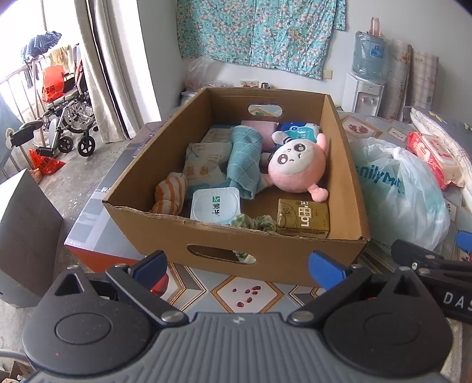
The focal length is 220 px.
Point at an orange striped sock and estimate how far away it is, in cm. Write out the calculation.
Pixel: (169, 191)
Endpoints: (154, 189), (184, 197)
Apparent span = sqrt((184 - 154)^2 + (197 - 189)^2) = 31 px
True span ≈ 4.7 cm
Depth = focal length * true span / apparent span = 220 * 4.7 / 31 = 33.4 cm
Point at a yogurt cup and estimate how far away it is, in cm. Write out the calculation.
Pixel: (215, 204)
Endpoints: (191, 205), (239, 205)
Apparent span = 239 - 191 = 48 px
True span ≈ 6.2 cm
Depth = focal length * true span / apparent span = 220 * 6.2 / 48 = 28.4 cm
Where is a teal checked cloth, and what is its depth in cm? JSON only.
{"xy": [244, 158], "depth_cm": 35.6}
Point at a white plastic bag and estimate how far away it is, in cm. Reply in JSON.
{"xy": [404, 191], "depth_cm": 24.8}
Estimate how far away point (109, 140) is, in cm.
148.8
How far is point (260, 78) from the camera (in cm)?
166.3
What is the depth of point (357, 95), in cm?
139.2
